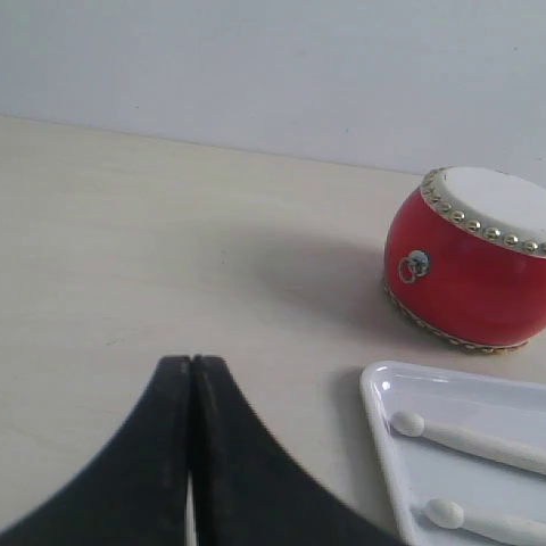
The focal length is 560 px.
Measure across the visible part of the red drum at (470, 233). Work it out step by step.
Physical size ≈ 14.9 cm
Edges: (470, 167), (470, 348)
Apparent size = 348 − 167 = 181 px
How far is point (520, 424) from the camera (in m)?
0.383
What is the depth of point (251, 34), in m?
0.646
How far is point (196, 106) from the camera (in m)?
0.693
